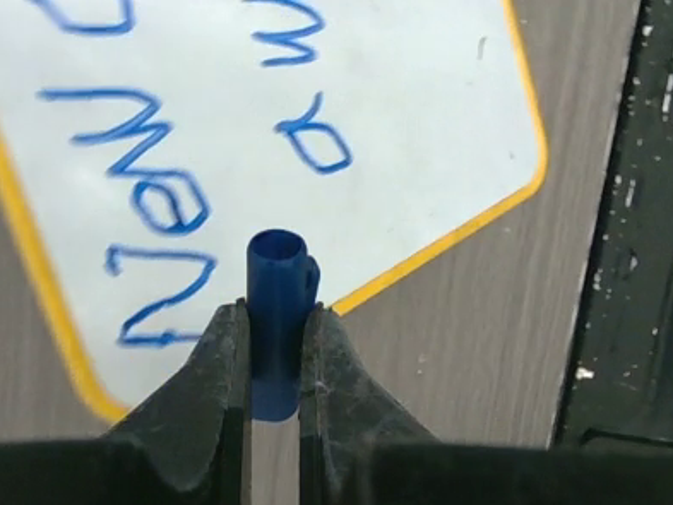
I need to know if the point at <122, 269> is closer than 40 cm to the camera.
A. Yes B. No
A
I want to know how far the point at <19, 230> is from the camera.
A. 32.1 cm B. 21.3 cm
B
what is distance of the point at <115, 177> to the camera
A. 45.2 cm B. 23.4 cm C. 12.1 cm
B
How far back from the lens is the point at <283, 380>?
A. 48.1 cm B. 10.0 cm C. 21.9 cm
B
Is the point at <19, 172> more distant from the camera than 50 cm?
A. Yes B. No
B
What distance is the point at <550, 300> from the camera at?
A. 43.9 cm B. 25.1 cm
A
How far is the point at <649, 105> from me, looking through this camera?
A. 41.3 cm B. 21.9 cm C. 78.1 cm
A
